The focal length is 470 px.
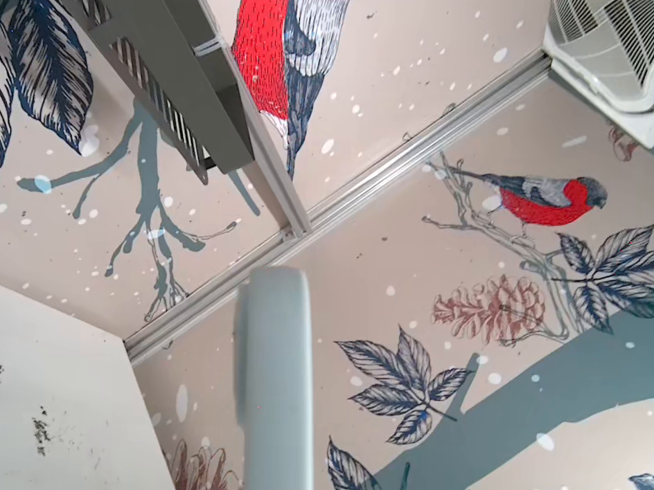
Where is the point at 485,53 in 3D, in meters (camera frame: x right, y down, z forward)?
(0.262, -0.301, 0.888)

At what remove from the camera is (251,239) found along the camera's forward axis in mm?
893

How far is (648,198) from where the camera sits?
0.813 metres

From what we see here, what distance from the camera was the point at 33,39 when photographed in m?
0.458

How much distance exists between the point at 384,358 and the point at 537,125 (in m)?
0.478

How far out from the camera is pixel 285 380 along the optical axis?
2.78 inches

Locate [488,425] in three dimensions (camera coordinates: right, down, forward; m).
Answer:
(0.239, 0.260, 0.726)

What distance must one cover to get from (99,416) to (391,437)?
0.457 m

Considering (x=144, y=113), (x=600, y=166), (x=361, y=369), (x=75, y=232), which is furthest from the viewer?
(x=600, y=166)

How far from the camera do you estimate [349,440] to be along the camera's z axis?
0.759 m

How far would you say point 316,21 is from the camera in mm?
644

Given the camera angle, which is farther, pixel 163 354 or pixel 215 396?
pixel 163 354

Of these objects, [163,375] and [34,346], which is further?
[163,375]

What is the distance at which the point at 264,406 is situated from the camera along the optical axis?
0.069 m

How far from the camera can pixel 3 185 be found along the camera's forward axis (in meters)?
0.533

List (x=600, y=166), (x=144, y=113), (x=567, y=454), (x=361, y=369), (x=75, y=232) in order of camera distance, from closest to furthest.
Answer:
(x=144, y=113)
(x=75, y=232)
(x=567, y=454)
(x=361, y=369)
(x=600, y=166)

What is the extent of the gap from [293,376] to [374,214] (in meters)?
0.859

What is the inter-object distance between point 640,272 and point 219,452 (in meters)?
0.726

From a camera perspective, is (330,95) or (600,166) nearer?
(330,95)

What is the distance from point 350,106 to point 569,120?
39.9 cm

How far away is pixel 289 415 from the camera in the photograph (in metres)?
0.069

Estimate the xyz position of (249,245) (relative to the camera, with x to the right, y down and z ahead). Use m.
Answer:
(-0.155, 0.004, 0.900)

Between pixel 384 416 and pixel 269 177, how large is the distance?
1.329 ft
